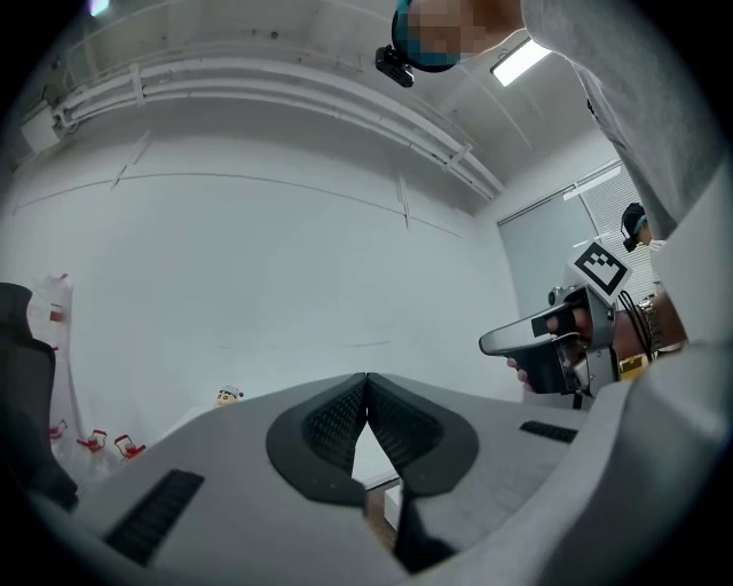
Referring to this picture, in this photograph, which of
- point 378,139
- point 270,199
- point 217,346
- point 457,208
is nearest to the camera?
point 217,346

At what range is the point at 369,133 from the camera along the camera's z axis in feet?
3.728

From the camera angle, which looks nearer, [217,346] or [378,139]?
[217,346]

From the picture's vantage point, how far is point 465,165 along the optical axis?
1016mm

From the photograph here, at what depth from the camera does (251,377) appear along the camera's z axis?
0.656 metres

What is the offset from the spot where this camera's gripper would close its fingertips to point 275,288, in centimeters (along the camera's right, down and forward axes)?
(-42.1, -7.0, 64.5)

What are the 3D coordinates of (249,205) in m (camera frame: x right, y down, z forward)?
(-0.586, -0.445, 0.731)

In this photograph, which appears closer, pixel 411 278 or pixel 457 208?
pixel 411 278

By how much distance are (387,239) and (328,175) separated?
547mm

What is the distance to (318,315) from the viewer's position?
2.714ft

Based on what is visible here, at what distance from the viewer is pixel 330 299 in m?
0.859

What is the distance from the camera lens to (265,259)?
0.747 meters

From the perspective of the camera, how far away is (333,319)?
855 millimetres

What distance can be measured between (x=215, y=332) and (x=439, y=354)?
1.286 metres

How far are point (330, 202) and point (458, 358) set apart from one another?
1.397m

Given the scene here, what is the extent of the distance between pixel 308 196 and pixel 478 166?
123.8 cm

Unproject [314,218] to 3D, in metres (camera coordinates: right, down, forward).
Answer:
(-0.267, -0.402, 0.868)

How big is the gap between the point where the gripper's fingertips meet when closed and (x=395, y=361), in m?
0.938

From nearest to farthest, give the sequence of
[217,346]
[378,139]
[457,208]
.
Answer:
[217,346] < [378,139] < [457,208]

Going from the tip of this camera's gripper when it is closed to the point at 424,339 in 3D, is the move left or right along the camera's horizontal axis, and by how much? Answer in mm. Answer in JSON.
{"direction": "right", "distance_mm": 380}

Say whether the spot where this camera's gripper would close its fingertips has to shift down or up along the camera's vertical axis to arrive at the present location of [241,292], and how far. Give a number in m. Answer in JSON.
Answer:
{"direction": "up", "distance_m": 0.054}

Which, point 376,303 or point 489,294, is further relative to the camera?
point 489,294

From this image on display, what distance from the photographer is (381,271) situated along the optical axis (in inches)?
39.19

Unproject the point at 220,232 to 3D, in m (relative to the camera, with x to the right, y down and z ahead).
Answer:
(-0.687, -0.286, 0.663)

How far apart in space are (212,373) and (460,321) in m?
1.569

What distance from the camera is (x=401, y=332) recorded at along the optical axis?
1000 millimetres

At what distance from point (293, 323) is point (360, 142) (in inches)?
53.77
